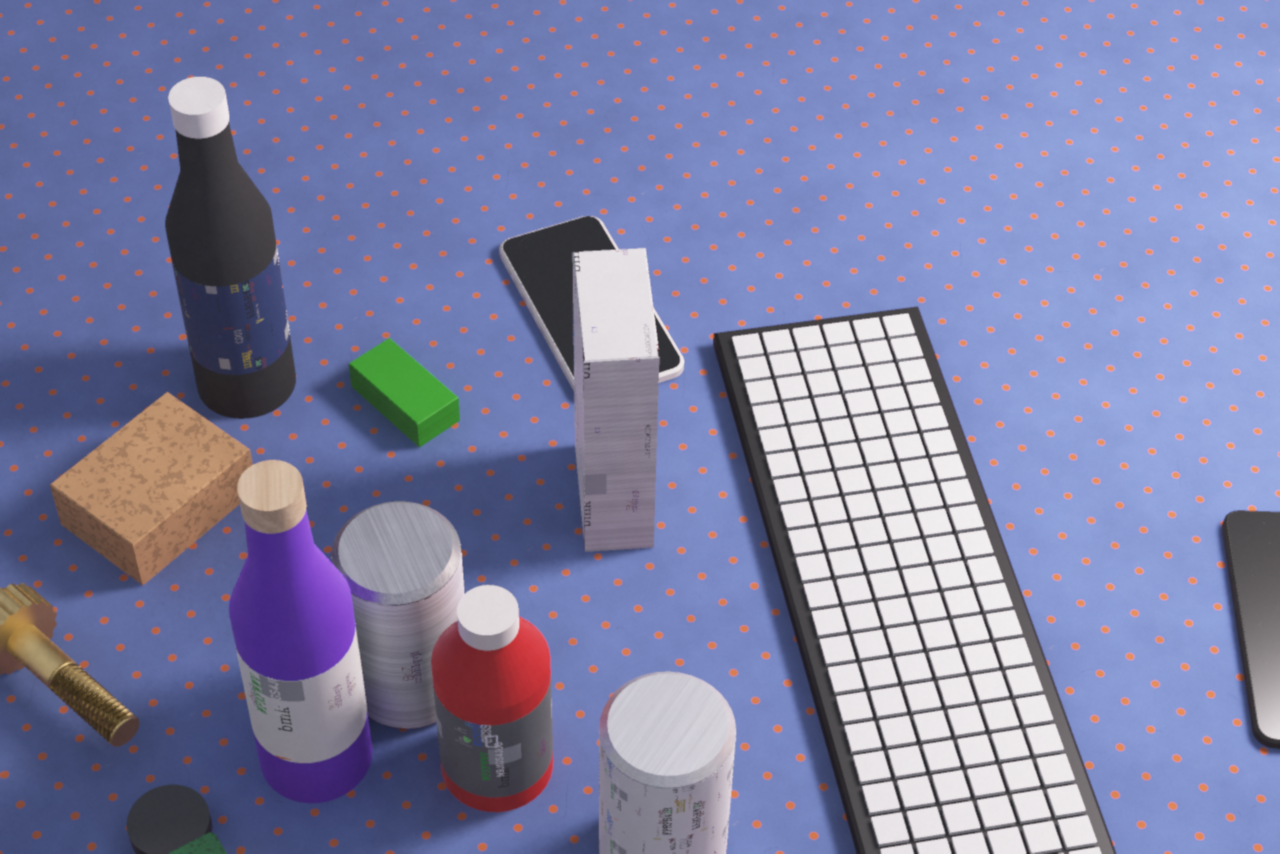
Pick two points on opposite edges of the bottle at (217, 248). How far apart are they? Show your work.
Actual span ~ 5.8 cm
Endpoints: (171, 257), (275, 237)
Span in the image = sqrt((275 - 171)**2 + (257 - 237)**2) = 106 px
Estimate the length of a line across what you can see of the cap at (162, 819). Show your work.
Actual span ~ 4.2 cm
Endpoints: (129, 836), (204, 799)
Span in the image = sqrt((204 - 129)**2 + (836 - 799)**2) = 84 px
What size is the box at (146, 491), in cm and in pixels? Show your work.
Actual span ~ 9.9 cm
Endpoints: (86, 543), (221, 430)
Span in the image = sqrt((221 - 86)**2 + (543 - 430)**2) = 176 px
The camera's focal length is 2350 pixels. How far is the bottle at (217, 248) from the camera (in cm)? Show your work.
Distance = focal length * actual span / span in the image = 2350 * 5.8 / 106 = 128.6 cm
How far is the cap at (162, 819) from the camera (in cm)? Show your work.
Distance = focal length * actual span / span in the image = 2350 * 4.2 / 84 = 117.5 cm
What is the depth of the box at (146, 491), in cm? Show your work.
Distance = focal length * actual span / span in the image = 2350 * 9.9 / 176 = 132.2 cm
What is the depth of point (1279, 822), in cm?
123.8
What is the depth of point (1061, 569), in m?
1.34
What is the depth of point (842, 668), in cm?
127.7
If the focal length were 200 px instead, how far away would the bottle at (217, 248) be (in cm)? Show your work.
Distance = focal length * actual span / span in the image = 200 * 5.8 / 106 = 10.9 cm
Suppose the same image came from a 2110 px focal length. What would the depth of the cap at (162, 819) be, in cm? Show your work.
Distance = focal length * actual span / span in the image = 2110 * 4.2 / 84 = 105.5 cm
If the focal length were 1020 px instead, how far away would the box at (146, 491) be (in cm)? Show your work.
Distance = focal length * actual span / span in the image = 1020 * 9.9 / 176 = 57.4 cm
